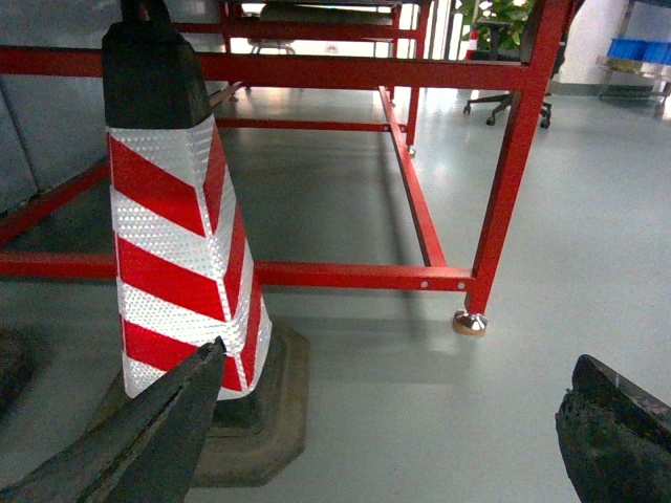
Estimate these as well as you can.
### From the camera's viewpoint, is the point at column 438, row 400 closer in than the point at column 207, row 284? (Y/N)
N.

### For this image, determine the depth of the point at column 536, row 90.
677 mm.

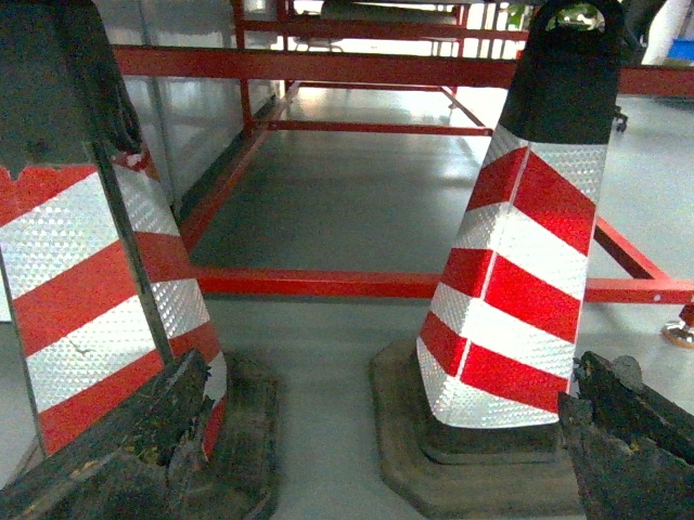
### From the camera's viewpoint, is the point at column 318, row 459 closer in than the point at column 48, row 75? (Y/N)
N.

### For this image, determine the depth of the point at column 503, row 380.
608 mm.

